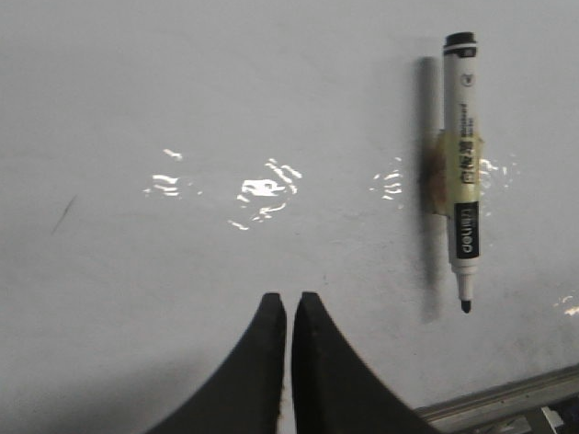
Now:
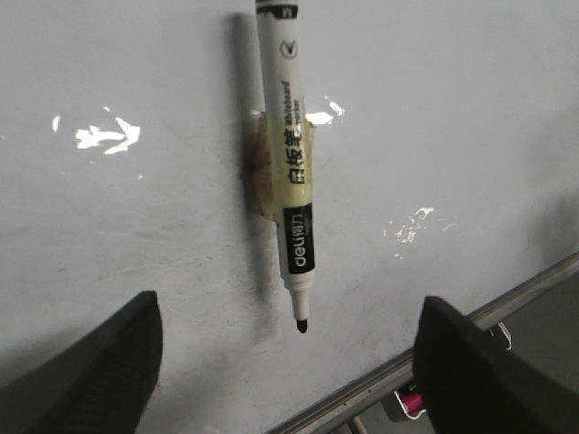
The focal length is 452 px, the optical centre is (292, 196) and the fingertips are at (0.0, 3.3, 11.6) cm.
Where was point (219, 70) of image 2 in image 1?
[409, 99]
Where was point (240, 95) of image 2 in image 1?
[423, 118]
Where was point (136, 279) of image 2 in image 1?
[341, 249]
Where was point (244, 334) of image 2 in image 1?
[415, 312]
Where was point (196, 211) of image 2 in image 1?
[384, 205]
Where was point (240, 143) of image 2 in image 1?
[420, 155]
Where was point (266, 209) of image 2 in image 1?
[438, 207]
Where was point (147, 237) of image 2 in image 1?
[350, 219]
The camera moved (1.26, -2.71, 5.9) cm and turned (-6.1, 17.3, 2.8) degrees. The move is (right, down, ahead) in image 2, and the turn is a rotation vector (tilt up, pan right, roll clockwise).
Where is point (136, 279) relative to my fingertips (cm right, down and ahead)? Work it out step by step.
Same point in image 1: (341, 249)
Lens distortion: small
With the camera's turn undone = (341, 249) rotated by (6.1, -17.3, -2.8) degrees = (205, 202)
Shift in y = 202 - 279 = -77 px
Pixels from centre = 202 - 196 = 6 px
Depth = (focal length · move down - pixels from centre · move ahead) / shift = (452 · (-2.71) - 6 · 5.9) / (-77) = (-1224.92 - 35.4) / (-77) = -1260.32 / (-77) = 16.4 cm
Right of the camera = (x - centre x) · depth / focal length = (136 - 292) · 16.4 / 452 = -5.7 cm
Down from the camera = (y - centre y) · depth / focal length = (279 - 196) · 16.4 / 452 = 3.0 cm
Offset = (right, down, depth) - fingertips = (-5.7, 3.0, 16.4) - (0.0, 3.3, 11.6) = (-5.7, -0.3, 4.8) cm
Would the fingertips close on that exact spot? no
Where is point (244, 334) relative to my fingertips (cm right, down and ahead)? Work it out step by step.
Same point in image 1: (415, 312)
Lens distortion: small
With the camera's turn undone = (415, 312) rotated by (6.1, -17.3, -2.8) degrees = (279, 256)
Shift in y = 256 - 334 = -78 px
Pixels from centre = 256 - 196 = 60 px
Depth = (focal length · move down - pixels from centre · move ahead) / shift = (452 · (-2.71) - 60 · 5.9) / (-78) = (-1224.92 - 354) / (-78) = -1578.92 / (-78) = 20.2 cm
Right of the camera = (x - centre x) · depth / focal length = (244 - 292) · 20.2 / 452 = -2.1 cm
Down from the camera = (y - centre y) · depth / focal length = (334 - 196) · 20.2 / 452 = 6.2 cm
Offset = (right, down, depth) - fingertips = (-2.1, 6.2, 20.2) - (0.0, 3.3, 11.6) = (-2.1, 2.9, 8.6) cm
Would the fingertips close on that exact spot? no
